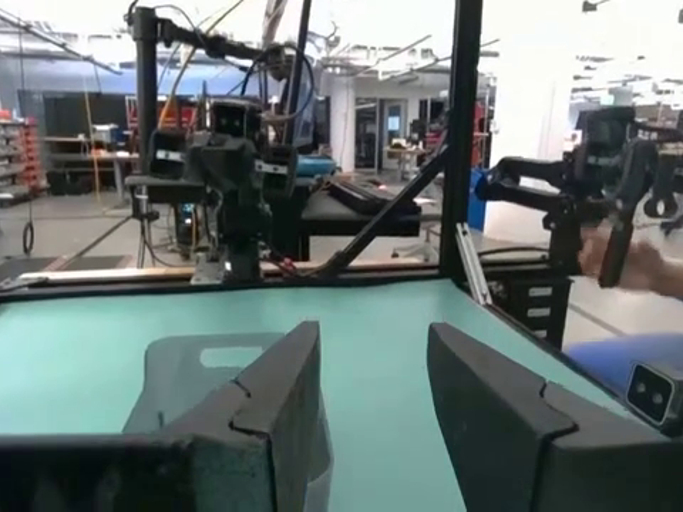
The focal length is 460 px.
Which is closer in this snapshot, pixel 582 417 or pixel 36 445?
pixel 36 445

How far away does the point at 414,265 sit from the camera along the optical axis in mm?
804

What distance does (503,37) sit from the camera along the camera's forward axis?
334.9cm

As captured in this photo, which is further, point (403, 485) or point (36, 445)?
point (403, 485)

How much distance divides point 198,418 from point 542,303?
970mm

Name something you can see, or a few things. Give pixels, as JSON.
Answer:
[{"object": "bin", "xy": [209, 384]}]

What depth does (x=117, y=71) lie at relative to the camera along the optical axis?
4.51 meters

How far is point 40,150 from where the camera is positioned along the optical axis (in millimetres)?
4515

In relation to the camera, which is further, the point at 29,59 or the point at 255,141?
the point at 29,59

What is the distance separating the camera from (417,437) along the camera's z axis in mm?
387

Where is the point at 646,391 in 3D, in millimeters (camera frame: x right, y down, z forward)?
(288, 128, 434)

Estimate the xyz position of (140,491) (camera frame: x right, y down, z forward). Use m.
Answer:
(-0.016, 0.018, 0.035)

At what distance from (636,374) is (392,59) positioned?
14.087 feet

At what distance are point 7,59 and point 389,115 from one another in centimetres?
368.6

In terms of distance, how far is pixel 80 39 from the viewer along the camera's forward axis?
4.37 meters

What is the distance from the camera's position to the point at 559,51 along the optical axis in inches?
126.64

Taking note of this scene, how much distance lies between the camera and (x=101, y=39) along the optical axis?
440.9 centimetres

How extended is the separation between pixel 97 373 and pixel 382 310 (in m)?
0.34
